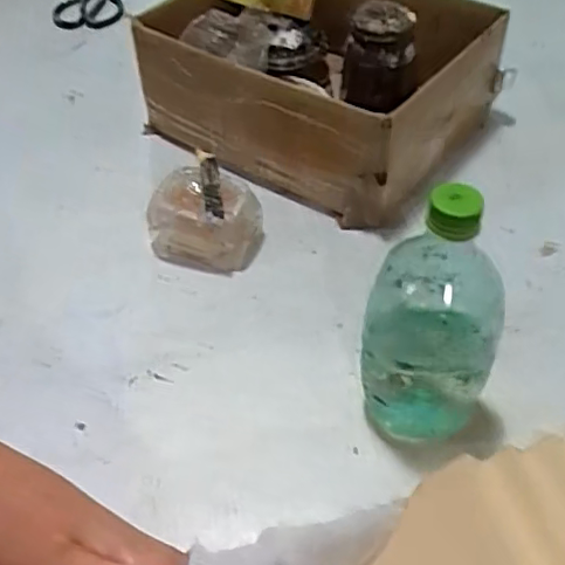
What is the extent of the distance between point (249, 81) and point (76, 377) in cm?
30.6

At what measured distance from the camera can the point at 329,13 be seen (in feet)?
2.933

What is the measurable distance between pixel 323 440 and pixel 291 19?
53.1 cm

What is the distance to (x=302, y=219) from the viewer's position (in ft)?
2.249

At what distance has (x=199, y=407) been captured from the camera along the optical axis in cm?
54.0

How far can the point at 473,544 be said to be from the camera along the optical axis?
0.347m

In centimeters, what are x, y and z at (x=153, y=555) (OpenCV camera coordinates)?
(-7.1, 15.0, 37.5)

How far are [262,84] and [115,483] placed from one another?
36.6cm

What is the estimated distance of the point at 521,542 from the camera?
341 millimetres

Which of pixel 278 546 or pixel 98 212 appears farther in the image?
pixel 98 212

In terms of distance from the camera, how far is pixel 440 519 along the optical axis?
35.3 centimetres

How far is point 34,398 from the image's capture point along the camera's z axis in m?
0.545

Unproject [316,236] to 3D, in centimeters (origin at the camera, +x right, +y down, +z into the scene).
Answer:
(3.3, -4.4, 66.1)

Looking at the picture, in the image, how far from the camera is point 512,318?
1.890ft

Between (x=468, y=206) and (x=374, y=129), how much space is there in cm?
22.7

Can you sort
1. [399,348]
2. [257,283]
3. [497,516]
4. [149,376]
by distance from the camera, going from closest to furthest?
[497,516] < [399,348] < [149,376] < [257,283]

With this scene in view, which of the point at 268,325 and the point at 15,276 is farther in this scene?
the point at 15,276

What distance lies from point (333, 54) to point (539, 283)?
403 mm

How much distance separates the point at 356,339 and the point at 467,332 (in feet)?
0.552

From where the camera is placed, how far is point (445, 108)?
0.644 metres

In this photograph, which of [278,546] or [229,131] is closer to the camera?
[278,546]

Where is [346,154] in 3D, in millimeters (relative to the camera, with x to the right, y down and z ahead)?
(58, -115, 621)

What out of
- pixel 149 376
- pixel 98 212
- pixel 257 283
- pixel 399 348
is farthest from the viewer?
pixel 98 212
